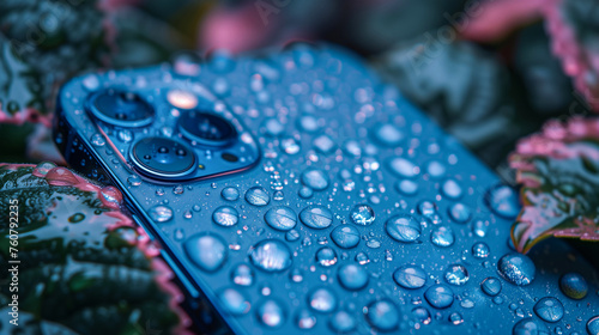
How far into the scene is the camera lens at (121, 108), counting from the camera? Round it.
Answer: roughly 15 centimetres
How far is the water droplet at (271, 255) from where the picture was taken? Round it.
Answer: roughly 13 centimetres
